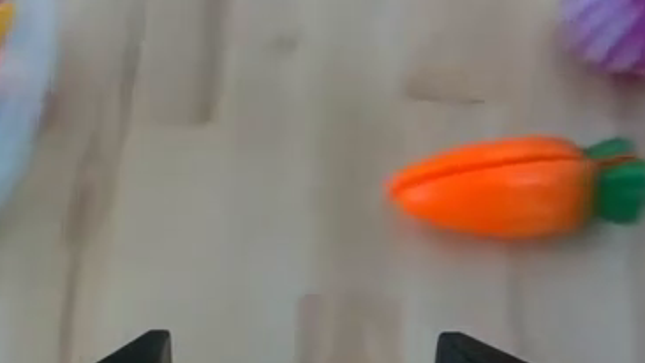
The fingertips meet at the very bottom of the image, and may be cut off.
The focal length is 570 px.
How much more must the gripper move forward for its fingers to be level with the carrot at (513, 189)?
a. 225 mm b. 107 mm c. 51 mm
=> b.
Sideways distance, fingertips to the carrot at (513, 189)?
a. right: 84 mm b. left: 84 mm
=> a.
